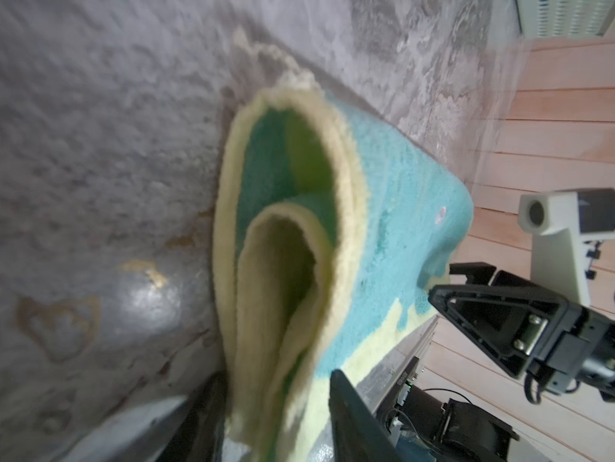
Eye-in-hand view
Question: the depth at the surface at (237, 211)? Tell me briefly.
Answer: The distance from the camera to the surface at (237, 211) is 0.074 meters.

Question: the depth at the surface at (212, 178)? Tell me briefly.
Answer: The distance from the camera to the surface at (212, 178) is 0.067 meters.

Question: the depth at the surface at (521, 174)? Tell me briefly.
Answer: The distance from the camera to the surface at (521, 174) is 0.636 meters.

Question: the depth at the surface at (358, 448)? Tell me briefly.
Answer: The distance from the camera to the surface at (358, 448) is 0.063 meters.

Question: the depth at the surface at (512, 340)? Tell me briefly.
Answer: The distance from the camera to the surface at (512, 340) is 0.218 meters.

Question: the depth at the surface at (79, 390)? Tell me briefly.
Answer: The distance from the camera to the surface at (79, 390) is 0.053 meters.

Question: Find the depth of the surface at (224, 154). Tell me briefly.
Answer: The estimated depth of the surface at (224, 154) from the camera is 0.069 meters.

